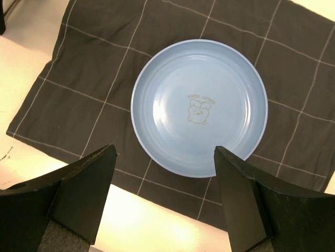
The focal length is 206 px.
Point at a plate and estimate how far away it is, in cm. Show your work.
Location: (199, 108)
Opposite edges: (137, 139), (259, 75)
Apparent size = sqrt((259 - 137)^2 + (139 - 75)^2) = 138 px
Physical size: about 19.9 cm
Distance = focal length * physical size / apparent size = 206 * 19.9 / 138 = 29.7 cm
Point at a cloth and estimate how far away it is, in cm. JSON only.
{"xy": [79, 69], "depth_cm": 30.7}
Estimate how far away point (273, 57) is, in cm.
32.4
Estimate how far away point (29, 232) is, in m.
0.06
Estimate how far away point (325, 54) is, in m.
0.33
